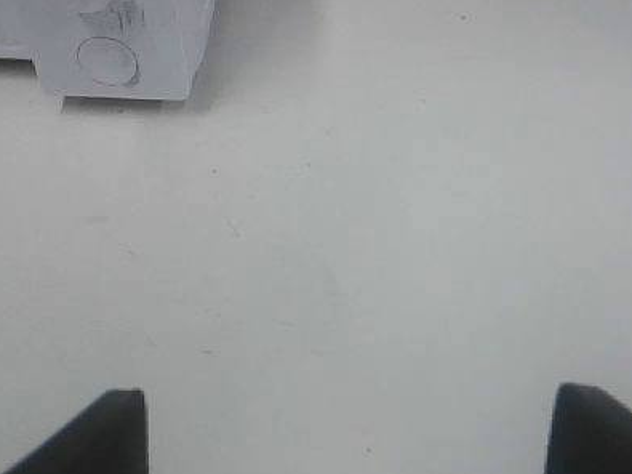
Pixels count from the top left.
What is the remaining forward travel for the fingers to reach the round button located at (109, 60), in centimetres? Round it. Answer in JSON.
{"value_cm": 40}
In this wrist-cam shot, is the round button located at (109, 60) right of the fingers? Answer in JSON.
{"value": false}
